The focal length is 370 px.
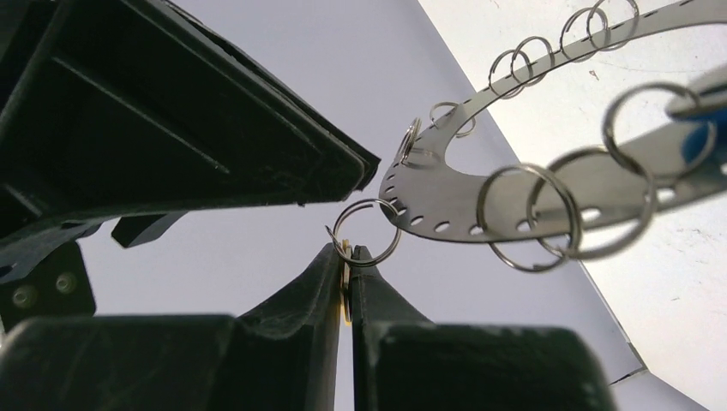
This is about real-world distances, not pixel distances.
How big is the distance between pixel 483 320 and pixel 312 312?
0.643m

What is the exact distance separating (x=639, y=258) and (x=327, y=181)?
0.466 metres

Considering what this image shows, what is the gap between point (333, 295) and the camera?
0.100 metres

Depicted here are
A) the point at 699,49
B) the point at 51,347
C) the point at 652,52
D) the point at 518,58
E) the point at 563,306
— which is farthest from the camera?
the point at 563,306

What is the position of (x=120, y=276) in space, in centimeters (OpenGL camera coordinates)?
(-39.3, -10.8, -59.9)

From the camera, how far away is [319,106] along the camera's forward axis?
0.655 m

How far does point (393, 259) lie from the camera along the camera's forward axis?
659 millimetres

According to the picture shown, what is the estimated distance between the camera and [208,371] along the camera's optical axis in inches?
1.24

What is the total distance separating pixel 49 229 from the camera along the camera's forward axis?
0.323 feet

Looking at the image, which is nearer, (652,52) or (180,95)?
(180,95)

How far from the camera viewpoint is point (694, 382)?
1.532 feet

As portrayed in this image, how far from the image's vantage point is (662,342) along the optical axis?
49.3cm

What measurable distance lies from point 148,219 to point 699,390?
651 millimetres

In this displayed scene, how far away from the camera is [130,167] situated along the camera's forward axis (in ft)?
0.322

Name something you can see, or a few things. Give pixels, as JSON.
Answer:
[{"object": "keyring", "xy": [398, 232]}]

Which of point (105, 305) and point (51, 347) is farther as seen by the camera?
point (105, 305)

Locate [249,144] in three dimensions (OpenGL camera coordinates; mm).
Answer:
(-29, 17, -96)
